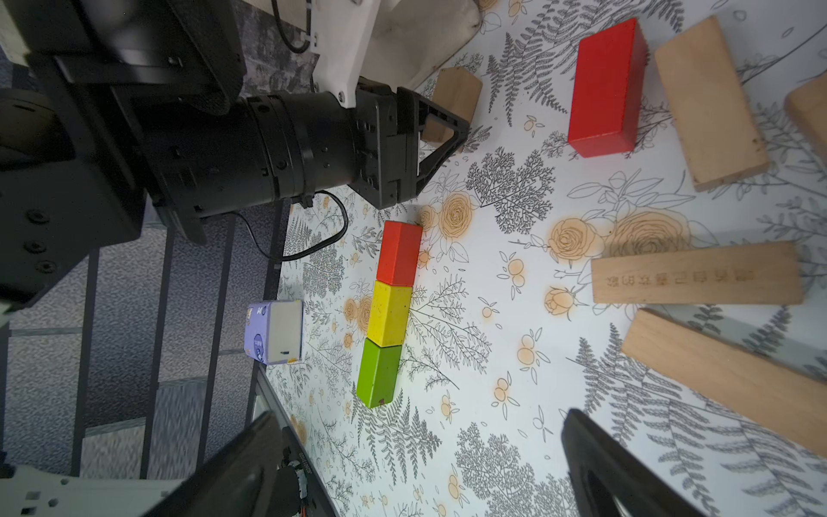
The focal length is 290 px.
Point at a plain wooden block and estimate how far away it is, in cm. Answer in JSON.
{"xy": [722, 142], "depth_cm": 13.5}
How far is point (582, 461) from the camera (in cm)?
8.6
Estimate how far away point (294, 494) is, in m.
0.425
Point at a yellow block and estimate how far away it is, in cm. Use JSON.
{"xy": [392, 298], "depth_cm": 29.3}
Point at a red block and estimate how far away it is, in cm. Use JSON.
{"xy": [613, 51], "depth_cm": 15.9}
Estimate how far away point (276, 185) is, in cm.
17.1
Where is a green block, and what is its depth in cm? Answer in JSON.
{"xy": [380, 358], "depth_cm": 29.7}
